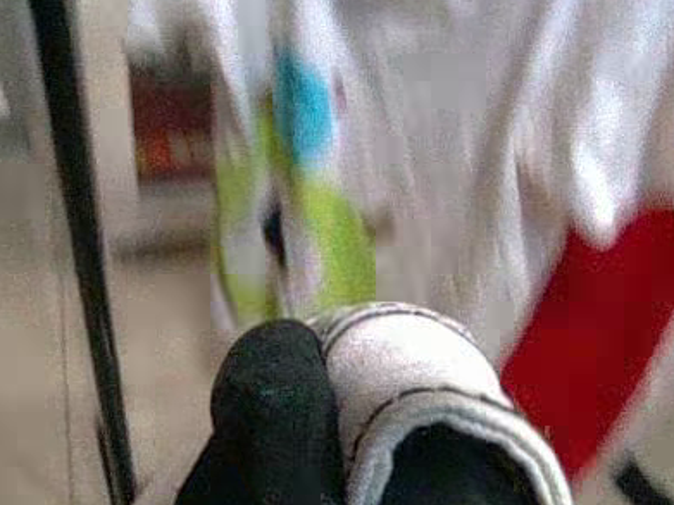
Identify whichever of pixel (628, 393) and pixel (83, 154) lies farther from the camera.
A: pixel (83, 154)
B: pixel (628, 393)
=> B: pixel (628, 393)
Is pixel (626, 336) set back farther from the camera than pixel (624, 28)?
A: No
B: Yes
=> B: Yes
Which is farther out, pixel (299, 454) or pixel (455, 42)?
A: pixel (299, 454)
B: pixel (455, 42)
=> B: pixel (455, 42)
Tell me if pixel (461, 231) is nearer to the camera than 700 millimetres.
A: No
B: Yes
=> B: Yes
